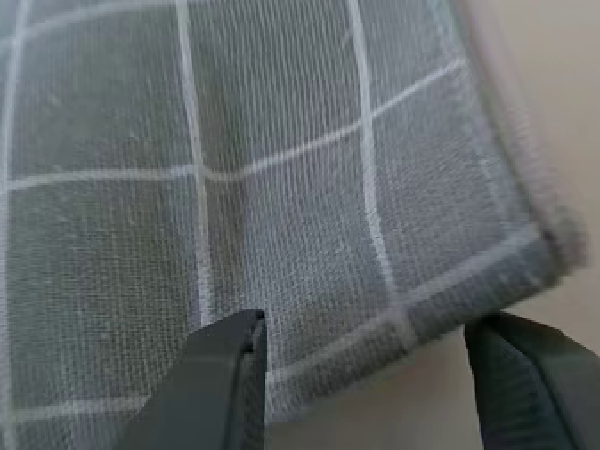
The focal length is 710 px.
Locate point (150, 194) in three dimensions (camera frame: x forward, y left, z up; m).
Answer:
(0.129, 0.027, 0.005)

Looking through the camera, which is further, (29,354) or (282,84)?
(282,84)

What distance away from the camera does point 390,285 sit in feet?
0.323

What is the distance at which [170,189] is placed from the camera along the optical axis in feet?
0.425

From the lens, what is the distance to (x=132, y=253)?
0.401ft

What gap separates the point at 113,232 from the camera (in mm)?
124

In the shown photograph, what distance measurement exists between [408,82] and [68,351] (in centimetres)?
7.3

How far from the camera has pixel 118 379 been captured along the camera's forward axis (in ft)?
0.358

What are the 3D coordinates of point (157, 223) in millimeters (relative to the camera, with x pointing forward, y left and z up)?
(125, 25, 0)

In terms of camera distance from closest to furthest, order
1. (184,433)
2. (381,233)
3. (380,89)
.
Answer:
(184,433) < (381,233) < (380,89)

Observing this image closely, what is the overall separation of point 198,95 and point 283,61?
0.018 meters

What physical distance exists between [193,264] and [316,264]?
2.3 centimetres

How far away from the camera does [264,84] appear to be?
0.139 meters

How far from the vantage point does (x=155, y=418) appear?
0.070m

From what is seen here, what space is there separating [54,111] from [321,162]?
0.057 m

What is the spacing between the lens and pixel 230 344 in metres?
0.087

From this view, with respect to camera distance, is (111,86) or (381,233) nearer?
(381,233)

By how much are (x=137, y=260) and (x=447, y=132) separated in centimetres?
5.6

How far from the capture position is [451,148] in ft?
0.350

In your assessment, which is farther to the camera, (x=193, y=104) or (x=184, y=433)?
(x=193, y=104)

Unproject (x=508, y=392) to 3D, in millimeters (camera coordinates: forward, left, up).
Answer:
(84, -25, -20)

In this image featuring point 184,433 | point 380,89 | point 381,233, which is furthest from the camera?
point 380,89
